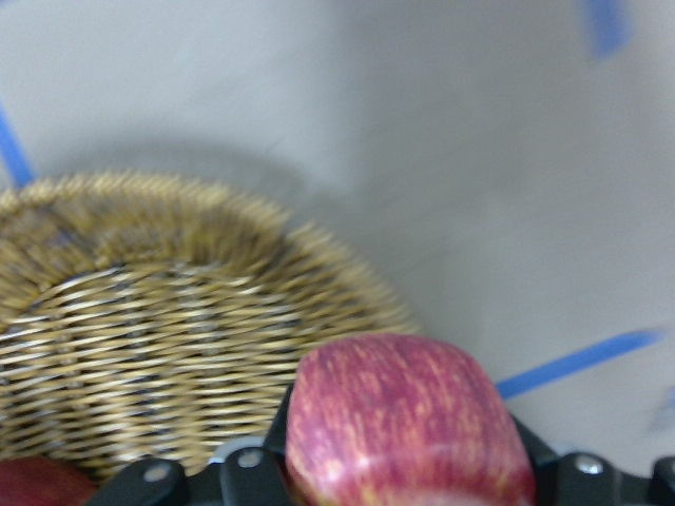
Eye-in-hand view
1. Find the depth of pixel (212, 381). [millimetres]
Around 245 mm
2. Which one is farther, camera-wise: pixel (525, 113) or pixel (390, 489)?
Pixel (525, 113)
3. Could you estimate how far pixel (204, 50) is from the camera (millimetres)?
Around 215 mm
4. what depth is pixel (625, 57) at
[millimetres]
Around 215 mm
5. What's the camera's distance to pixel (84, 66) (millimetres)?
Around 217 mm
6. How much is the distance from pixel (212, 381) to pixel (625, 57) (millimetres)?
Around 243 mm
